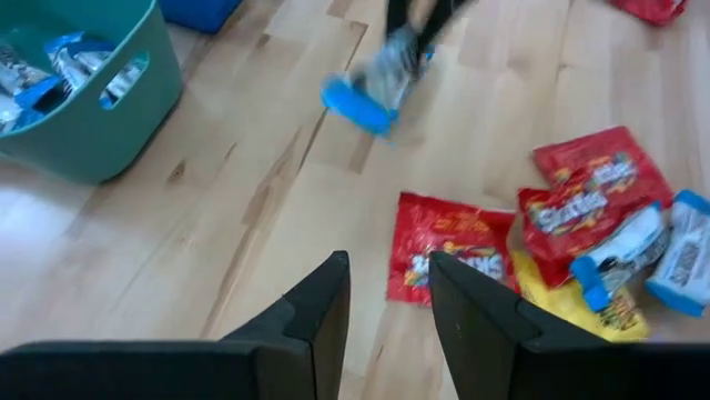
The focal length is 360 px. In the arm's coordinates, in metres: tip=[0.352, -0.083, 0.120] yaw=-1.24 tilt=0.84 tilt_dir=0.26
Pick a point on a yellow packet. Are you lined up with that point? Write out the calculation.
Yellow packet: at (617, 323)
Going straight down, the gripper lands at: (361, 329)
Error right in the picture ≈ 0.151 m
Error up in the picture ≈ 0.001 m
Picture right, in the arm's axes = (cos(yaw), sin(yaw)) = (cos(-1.24), sin(-1.24)) = (0.325, -0.946)
Picture up, in the arm's axes = (-sin(yaw), cos(yaw)) = (0.946, 0.325)
Move = error right × picture right + error up × picture up = 0.151 × (0.325, -0.946) + 0.001 × (0.946, 0.325) = (0.050, -0.143) m
Target = tip + move = (0.352, -0.083) + (0.050, -0.143) = (0.402, -0.226) m
Distance to move = √(0.050² + (-0.143)²) = 0.151 m
Lined up (within 0.02 m)? 0.151 ≥ 0.02, so no
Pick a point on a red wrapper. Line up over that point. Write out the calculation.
Red wrapper: at (607, 153)
Going straight down, the gripper lands at: (361, 329)
Error right in the picture ≈ 0.187 m
Error up in the picture ≈ 0.125 m
Picture right, in the arm's axes = (cos(yaw), sin(yaw)) = (cos(-1.24), sin(-1.24)) = (0.325, -0.946)
Picture up, in the arm's axes = (-sin(yaw), cos(yaw)) = (0.946, 0.325)
Move = error right × picture right + error up × picture up = 0.187 × (0.325, -0.946) + 0.125 × (0.946, 0.325) = (0.179, -0.136) m
Target = tip + move = (0.352, -0.083) + (0.179, -0.136) = (0.531, -0.219) m
Distance to move = √(0.179² + (-0.136)²) = 0.225 m
Lined up before the move (within 0.02 m)? 0.225 ≥ 0.02, so no
